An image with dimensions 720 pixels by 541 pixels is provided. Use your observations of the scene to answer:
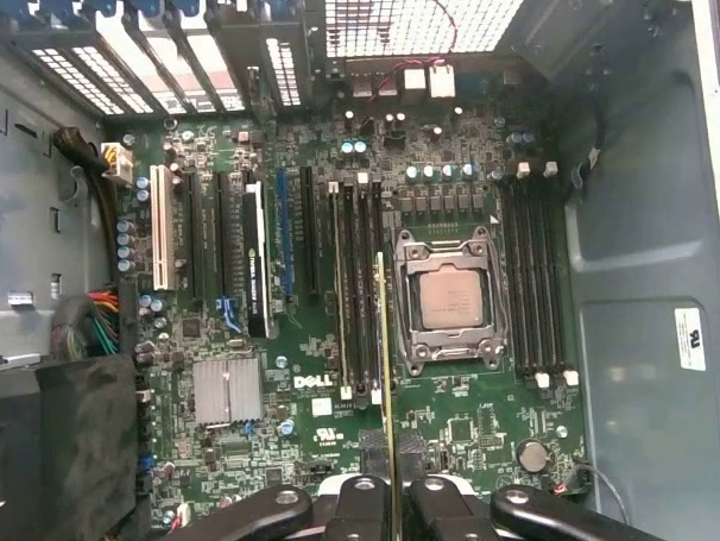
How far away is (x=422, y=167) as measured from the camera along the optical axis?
0.344 metres

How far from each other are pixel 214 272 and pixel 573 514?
11.09 inches

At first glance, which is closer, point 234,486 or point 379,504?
point 379,504

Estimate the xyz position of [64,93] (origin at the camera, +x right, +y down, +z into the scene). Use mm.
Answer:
(-182, -109, 287)

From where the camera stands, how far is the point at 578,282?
1.097 ft

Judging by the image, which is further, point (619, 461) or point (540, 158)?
point (540, 158)

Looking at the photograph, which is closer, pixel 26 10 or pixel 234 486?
pixel 26 10

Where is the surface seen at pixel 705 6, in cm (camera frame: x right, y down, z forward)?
(15.0, -11.5, 20.3)

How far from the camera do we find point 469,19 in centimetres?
27.8

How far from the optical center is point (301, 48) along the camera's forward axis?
0.260m

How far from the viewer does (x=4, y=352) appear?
8.70 inches

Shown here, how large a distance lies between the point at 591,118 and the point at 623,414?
7.50 inches

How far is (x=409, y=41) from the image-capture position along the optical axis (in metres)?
0.297

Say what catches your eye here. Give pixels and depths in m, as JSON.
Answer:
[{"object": "silver CPU socket", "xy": [448, 300], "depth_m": 0.330}, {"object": "large green motherboard", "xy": [458, 438], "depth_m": 0.330}]

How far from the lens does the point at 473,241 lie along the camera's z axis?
0.337 m

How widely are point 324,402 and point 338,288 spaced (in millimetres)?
80

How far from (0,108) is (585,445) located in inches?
16.11

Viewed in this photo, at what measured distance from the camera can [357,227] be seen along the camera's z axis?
33.6cm
